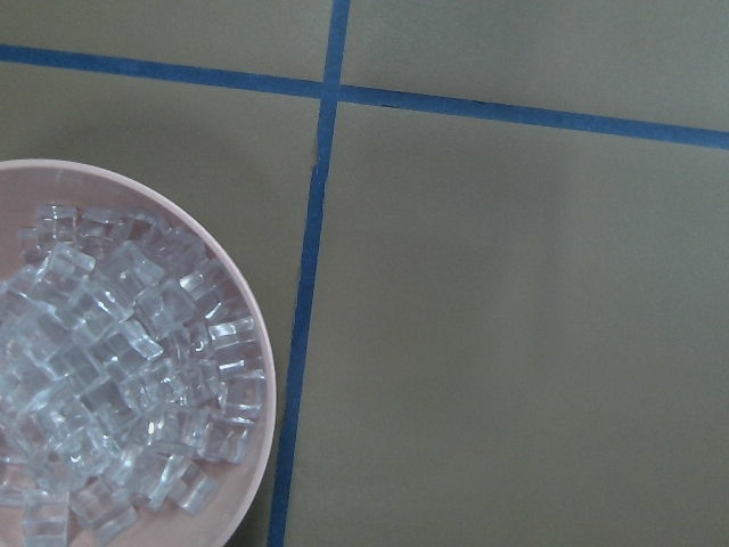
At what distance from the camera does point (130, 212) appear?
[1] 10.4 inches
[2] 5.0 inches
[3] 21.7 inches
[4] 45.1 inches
1
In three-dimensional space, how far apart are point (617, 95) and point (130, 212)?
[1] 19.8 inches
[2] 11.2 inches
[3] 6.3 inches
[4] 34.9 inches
2
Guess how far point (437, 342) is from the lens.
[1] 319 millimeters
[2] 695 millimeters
1
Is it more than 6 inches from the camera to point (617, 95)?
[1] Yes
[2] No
1
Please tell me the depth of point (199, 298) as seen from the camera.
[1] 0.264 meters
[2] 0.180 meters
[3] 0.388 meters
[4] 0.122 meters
1
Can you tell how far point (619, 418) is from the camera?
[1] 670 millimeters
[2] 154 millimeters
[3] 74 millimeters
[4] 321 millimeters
4
